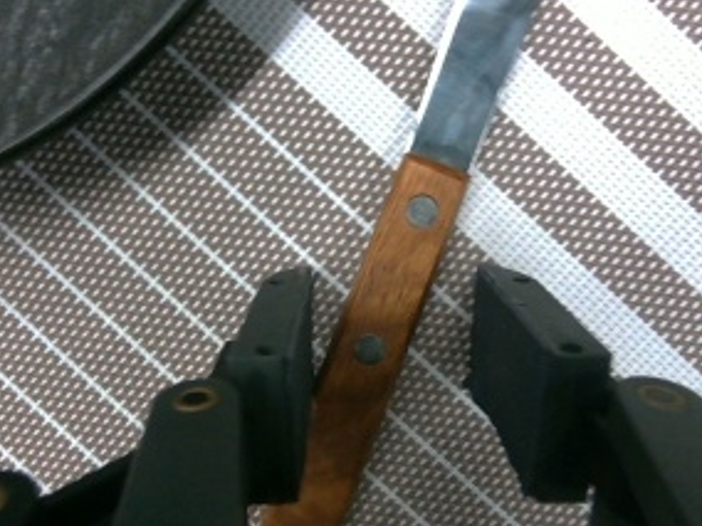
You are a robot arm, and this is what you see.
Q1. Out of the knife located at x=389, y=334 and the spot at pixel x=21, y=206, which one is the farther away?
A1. spot at pixel x=21, y=206

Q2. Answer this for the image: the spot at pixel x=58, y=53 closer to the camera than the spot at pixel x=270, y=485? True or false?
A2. false

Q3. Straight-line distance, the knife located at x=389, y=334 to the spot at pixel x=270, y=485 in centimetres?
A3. 3.1

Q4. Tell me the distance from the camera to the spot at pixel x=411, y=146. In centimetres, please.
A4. 9.6

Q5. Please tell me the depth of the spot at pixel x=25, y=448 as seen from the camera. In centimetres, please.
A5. 11.7

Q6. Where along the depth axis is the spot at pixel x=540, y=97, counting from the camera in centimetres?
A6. 10.5

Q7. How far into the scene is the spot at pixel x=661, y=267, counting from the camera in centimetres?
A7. 10.7

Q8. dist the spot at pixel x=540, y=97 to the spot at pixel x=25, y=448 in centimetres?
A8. 13.2

